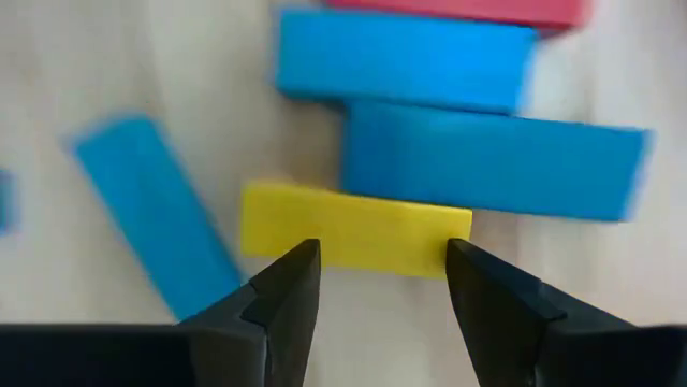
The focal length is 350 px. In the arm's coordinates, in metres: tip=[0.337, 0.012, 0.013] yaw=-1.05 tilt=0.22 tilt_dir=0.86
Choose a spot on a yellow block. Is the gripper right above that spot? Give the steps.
Yellow block: pixel (354, 226)
Where the gripper would land: (382, 251)
Offset right in the image ~ -0.009 m
Offset up in the image ~ 0.009 m
Image right, in the arm's axes = (cos(yaw), sin(yaw)) = (cos(-1.05), sin(-1.05)) = (0.498, -0.867)
Image up, in the arm's axes = (-sin(yaw), cos(yaw)) = (0.867, 0.498)
Move = offset right * image right + offset up * image up = -0.009 * (0.498, -0.867) + 0.009 * (0.867, 0.498) = (0.003, 0.012) m
New position = tip + move = (0.337, 0.012) + (0.003, 0.012) = (0.340, 0.024) m
Distance to move = sqrt(0.003**2 + 0.012**2) = 0.012 m
Lined up (within 0.02 m)? 0.012 < 0.02, so yes
